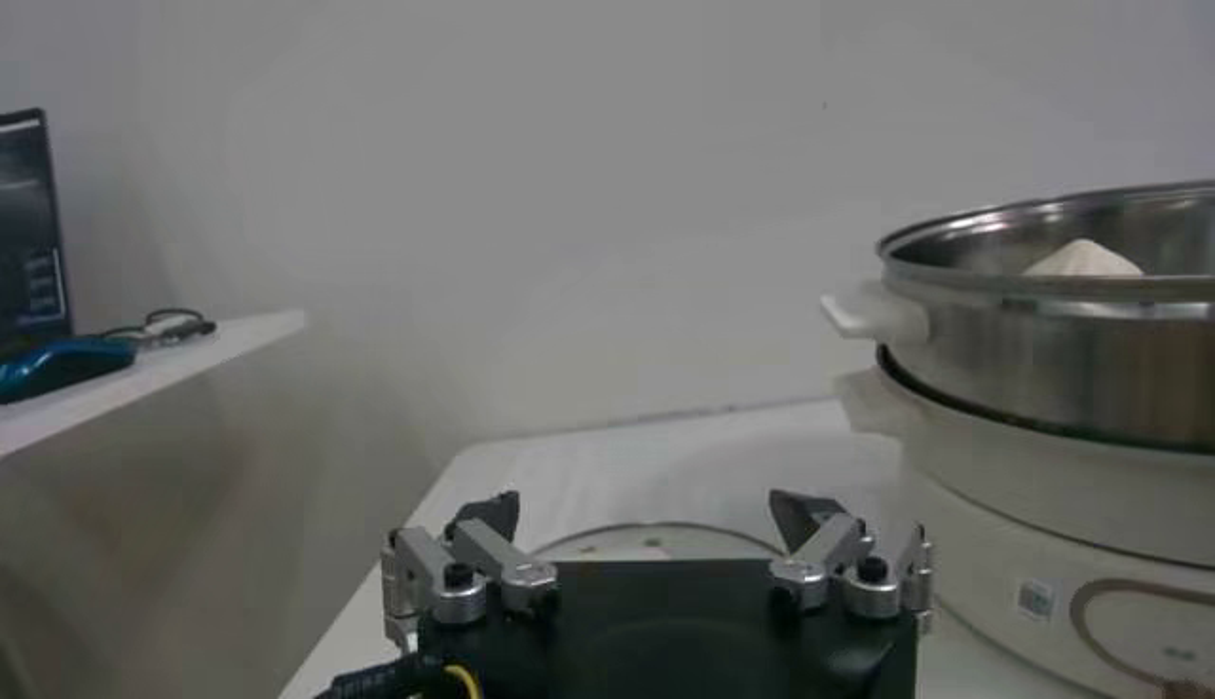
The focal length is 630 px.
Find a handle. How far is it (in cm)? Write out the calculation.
Pixel: (870, 314)
Opposite edges: (820, 307), (928, 316)
Apparent span = √((928 − 820)² + (316 − 307)²) = 108 px
Real span ≈ 6.3 cm
Depth = focal length × real span / apparent span = 630 × 6.3 / 108 = 36.8 cm
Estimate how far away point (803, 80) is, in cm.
63.9
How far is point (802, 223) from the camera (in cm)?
68.3
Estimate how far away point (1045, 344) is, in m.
0.267
